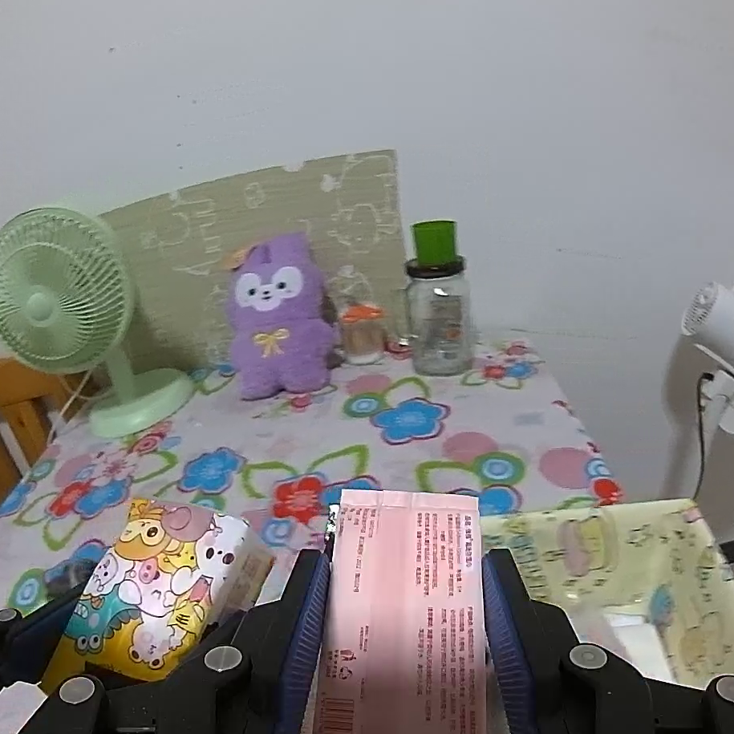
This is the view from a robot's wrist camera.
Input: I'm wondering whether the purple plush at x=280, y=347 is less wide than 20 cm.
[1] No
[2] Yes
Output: [2]
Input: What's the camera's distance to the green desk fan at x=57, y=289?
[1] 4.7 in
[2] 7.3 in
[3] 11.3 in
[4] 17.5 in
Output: [4]
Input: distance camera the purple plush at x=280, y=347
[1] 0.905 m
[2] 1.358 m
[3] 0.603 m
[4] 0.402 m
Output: [3]
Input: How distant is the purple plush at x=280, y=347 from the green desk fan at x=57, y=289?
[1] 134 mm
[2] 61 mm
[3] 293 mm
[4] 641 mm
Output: [3]
